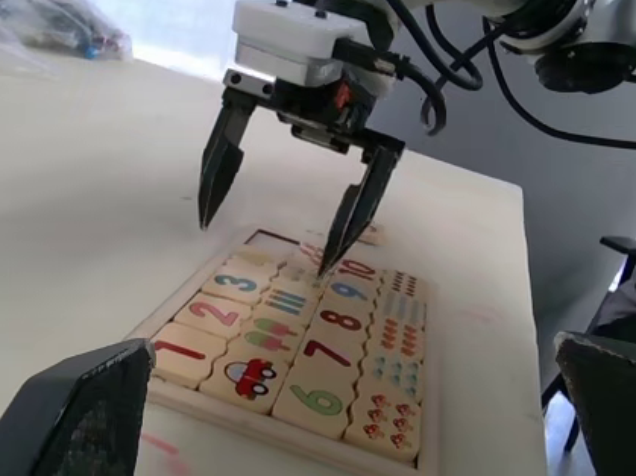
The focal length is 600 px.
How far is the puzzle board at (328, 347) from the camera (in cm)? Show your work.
True size: about 12.9 cm
Edges: (175, 293), (437, 386)
Size in pixels = sqrt((437 - 175)^2 + (386 - 293)^2) = 278 px
Depth = focal length * true size / size in pixels = 600 * 12.9 / 278 = 27.8 cm
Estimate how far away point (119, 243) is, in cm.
31.8
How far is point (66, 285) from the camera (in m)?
0.265
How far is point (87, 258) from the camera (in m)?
0.294
